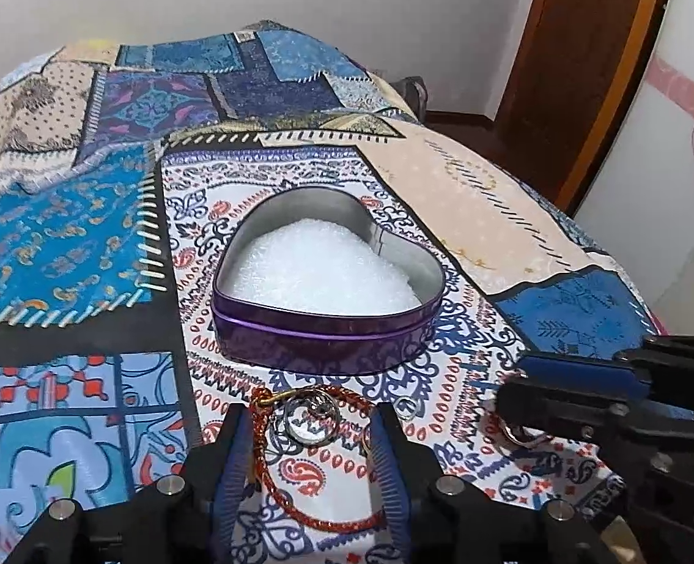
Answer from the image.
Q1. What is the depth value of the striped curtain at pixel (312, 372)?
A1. I can't spot any striped curtain.

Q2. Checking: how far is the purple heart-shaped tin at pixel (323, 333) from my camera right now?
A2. 139 millimetres

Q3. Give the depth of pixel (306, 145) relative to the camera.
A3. 312 millimetres

